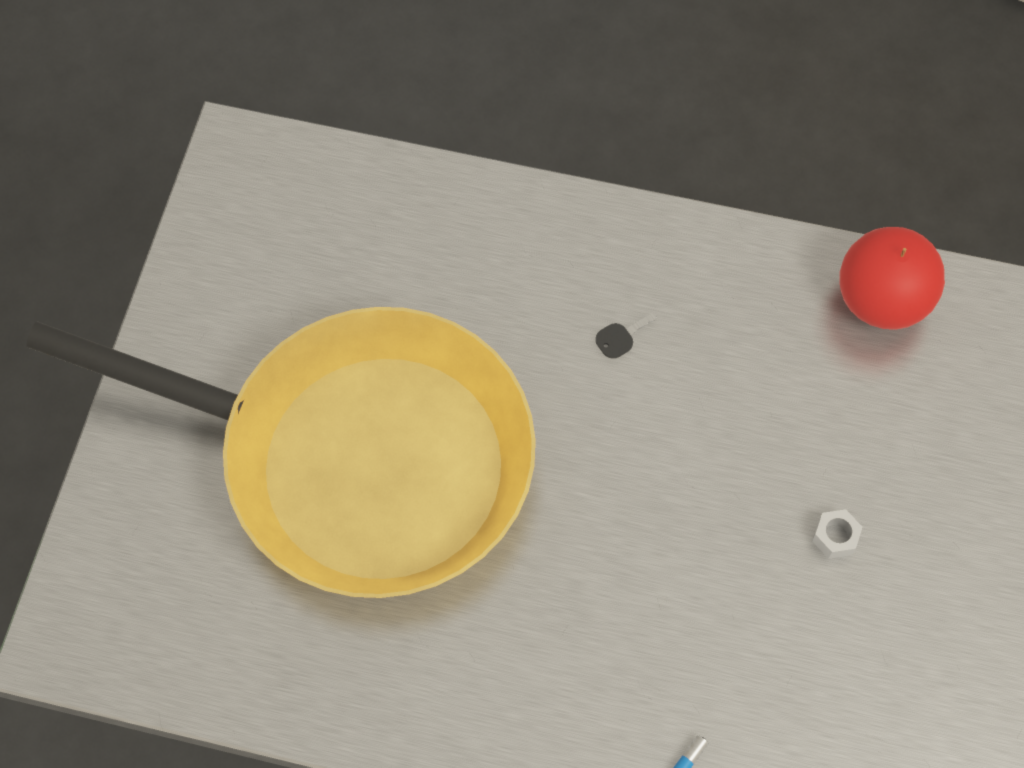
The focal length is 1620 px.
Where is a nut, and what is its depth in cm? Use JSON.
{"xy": [840, 521], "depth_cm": 125.0}
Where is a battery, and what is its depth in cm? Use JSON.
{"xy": [692, 753], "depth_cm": 117.9}
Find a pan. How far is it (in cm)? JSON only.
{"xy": [359, 445], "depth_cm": 128.5}
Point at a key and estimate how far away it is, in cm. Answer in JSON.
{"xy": [619, 337], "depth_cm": 132.3}
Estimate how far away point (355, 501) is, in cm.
126.6
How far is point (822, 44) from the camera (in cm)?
220.3
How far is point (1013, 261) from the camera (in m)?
2.067
